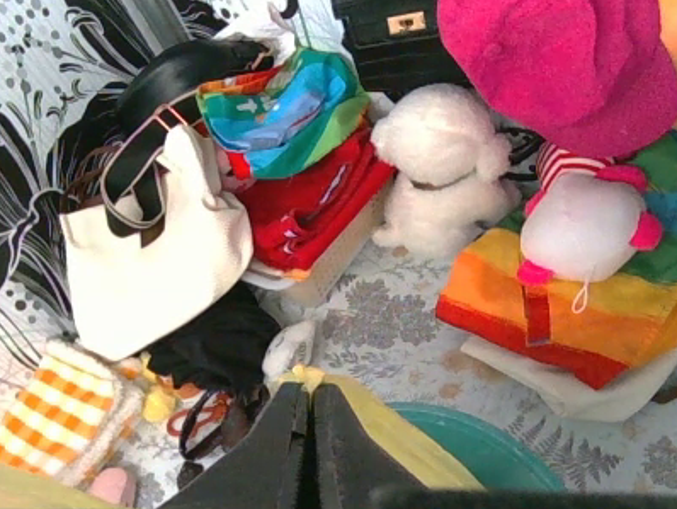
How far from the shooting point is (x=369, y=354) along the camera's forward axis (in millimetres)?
787

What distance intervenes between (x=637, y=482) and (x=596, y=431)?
5.9 cm

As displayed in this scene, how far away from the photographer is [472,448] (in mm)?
400

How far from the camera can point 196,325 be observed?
0.799 metres

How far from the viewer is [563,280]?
0.699 m

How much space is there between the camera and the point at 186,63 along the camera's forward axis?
2.707 feet

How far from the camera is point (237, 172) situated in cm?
81.2

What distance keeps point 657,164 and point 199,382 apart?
553 millimetres

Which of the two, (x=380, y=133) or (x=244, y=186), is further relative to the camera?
(x=244, y=186)

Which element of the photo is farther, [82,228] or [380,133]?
[82,228]

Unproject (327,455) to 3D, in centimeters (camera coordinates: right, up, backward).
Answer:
(-0.2, -3.0, -9.6)

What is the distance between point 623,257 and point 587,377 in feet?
0.417

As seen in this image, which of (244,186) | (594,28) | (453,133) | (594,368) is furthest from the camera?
(244,186)

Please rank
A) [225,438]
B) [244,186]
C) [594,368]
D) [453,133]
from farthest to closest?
1. [244,186]
2. [225,438]
3. [453,133]
4. [594,368]

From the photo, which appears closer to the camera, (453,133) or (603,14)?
(603,14)

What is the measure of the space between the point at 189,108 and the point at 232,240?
0.601ft

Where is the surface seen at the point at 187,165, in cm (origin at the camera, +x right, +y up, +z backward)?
(-17.7, 10.3, -78.1)

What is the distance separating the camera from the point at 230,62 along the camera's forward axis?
0.841m

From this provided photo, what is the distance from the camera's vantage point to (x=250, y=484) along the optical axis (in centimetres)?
8.5

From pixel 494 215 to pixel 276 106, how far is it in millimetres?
299

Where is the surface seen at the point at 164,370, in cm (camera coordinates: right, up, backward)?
(-21.8, -14.5, -80.9)

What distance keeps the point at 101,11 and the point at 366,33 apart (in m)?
0.409

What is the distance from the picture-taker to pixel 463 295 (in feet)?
2.385
